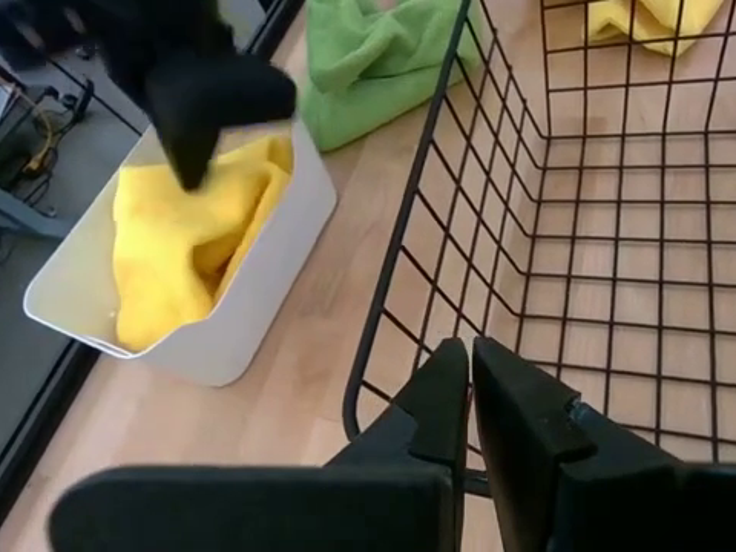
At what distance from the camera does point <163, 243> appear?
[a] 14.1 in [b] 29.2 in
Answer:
a
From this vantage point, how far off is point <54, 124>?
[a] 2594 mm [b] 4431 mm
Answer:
a
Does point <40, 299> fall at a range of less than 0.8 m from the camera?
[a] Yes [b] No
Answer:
a
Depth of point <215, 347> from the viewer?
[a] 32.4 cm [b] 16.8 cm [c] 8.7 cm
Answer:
a
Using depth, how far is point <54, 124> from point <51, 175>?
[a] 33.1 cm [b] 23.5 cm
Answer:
a
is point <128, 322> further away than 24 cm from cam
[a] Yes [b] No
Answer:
a
